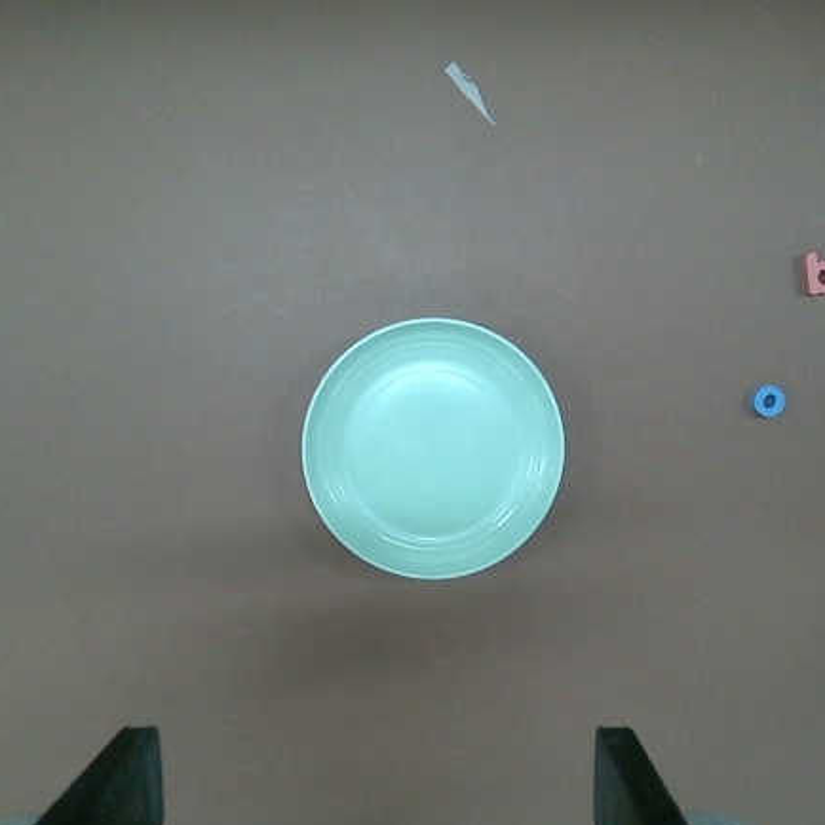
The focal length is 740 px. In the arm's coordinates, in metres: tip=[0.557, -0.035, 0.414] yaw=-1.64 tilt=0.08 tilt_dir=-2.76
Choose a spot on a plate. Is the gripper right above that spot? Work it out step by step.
Plate: pixel (434, 428)
Where the gripper would land: (394, 460)
Offset right in the image ≈ 0.031 m
Offset up in the image ≈ 0.024 m
Image right, in the arm's axes = (cos(yaw), sin(yaw)) = (cos(-1.64), sin(-1.64)) = (-0.069, -0.998)
Image up, in the arm's axes = (-sin(yaw), cos(yaw)) = (0.998, -0.069)
Move = offset right × image right + offset up × image up = 0.031 × (-0.069, -0.998) + 0.024 × (0.998, -0.069) = (0.022, -0.033) m
Target = tip + move = (0.557, -0.035) + (0.022, -0.033) = (0.579, -0.068) m
Distance to move = √(0.022² + (-0.033)²) = 0.040 m
Lined up (within 0.02 m)? 0.040 ≥ 0.02, so no
